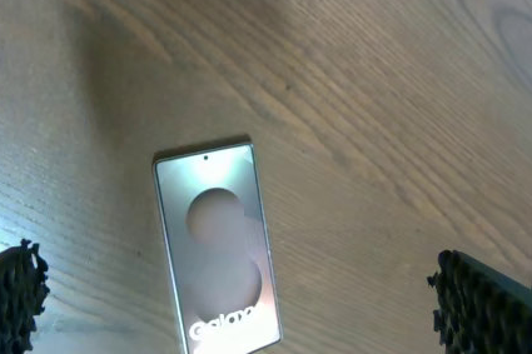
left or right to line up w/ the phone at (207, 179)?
Hmm, left.

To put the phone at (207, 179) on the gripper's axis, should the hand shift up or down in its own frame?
Move down.

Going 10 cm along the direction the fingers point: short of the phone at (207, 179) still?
Yes.

